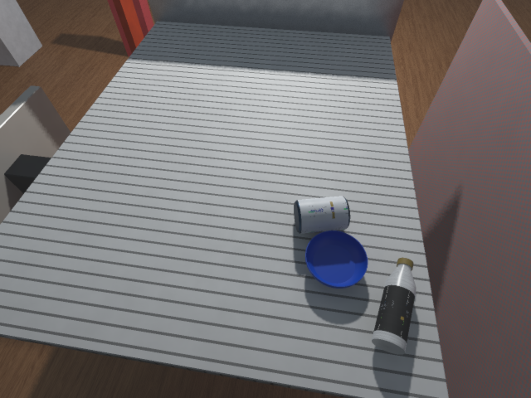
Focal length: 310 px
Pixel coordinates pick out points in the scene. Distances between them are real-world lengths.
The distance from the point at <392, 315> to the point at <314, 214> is 0.235 m.
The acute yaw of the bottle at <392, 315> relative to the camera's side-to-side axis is 65°.
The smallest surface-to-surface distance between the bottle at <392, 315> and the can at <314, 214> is 0.117 m.
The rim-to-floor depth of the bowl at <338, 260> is 0.029 m.
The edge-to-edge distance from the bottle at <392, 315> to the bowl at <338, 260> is 0.041 m.
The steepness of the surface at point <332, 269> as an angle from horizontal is 0°.
